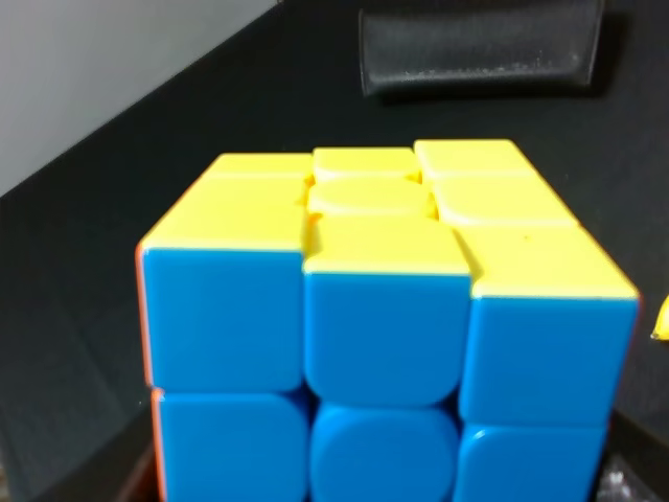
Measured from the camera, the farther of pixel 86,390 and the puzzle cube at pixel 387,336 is pixel 86,390.
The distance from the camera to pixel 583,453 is 0.076 meters.
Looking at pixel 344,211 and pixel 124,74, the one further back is pixel 124,74.
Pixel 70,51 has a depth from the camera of 0.538 meters.
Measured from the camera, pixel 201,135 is 0.548 meters away.
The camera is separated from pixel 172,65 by 0.582 meters.
